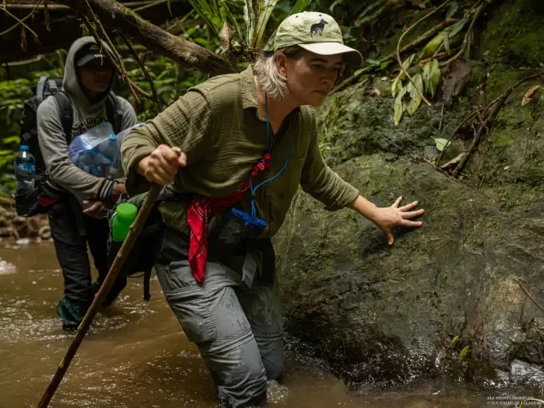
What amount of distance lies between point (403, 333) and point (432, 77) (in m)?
2.30

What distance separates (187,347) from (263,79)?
2.03m

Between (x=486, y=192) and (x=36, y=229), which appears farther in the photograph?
(x=36, y=229)

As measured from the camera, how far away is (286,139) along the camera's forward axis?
3089 mm

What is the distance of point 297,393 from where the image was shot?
3173mm

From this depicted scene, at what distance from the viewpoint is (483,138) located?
4.15 metres

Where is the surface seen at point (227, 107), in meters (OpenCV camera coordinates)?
(-0.22, -0.48, 2.86)

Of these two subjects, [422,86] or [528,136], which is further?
[422,86]

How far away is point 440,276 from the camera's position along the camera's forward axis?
333 centimetres

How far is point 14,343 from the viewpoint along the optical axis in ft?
13.7

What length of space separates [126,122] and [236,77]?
6.74 ft

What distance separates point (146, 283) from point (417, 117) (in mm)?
2496

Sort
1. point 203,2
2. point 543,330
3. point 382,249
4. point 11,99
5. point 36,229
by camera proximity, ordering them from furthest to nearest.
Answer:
point 11,99, point 36,229, point 203,2, point 382,249, point 543,330

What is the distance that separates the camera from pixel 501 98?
4191 mm

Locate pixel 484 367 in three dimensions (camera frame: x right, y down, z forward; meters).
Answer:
(1.09, 0.84, 2.92)

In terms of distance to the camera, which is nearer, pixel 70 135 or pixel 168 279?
pixel 168 279

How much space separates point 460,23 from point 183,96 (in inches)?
124

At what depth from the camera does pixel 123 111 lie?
475 cm

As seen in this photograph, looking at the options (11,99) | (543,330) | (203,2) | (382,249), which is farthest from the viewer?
(11,99)

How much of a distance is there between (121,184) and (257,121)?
1.71 metres

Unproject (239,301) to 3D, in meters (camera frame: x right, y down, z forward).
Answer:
(-0.19, 0.57, 3.34)

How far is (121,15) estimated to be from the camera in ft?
12.6

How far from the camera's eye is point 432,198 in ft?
12.1
